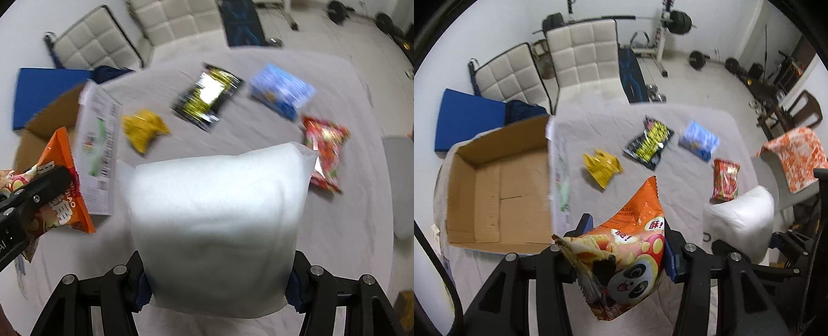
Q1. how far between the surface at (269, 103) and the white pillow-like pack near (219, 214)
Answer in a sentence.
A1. The distance is about 28.2 cm.

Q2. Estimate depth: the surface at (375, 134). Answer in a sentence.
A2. I'd say 25.2 cm.

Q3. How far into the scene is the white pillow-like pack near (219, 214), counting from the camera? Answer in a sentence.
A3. It's roughly 7.2 cm from the lens.

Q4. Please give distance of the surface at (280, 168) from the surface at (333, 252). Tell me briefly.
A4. ~25.8 cm

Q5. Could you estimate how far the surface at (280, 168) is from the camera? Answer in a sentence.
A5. I'd say 7.5 cm.

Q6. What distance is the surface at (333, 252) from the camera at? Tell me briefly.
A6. Roughly 22.5 cm from the viewpoint.

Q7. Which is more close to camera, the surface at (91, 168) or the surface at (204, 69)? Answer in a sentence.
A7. The surface at (91, 168) is closest.

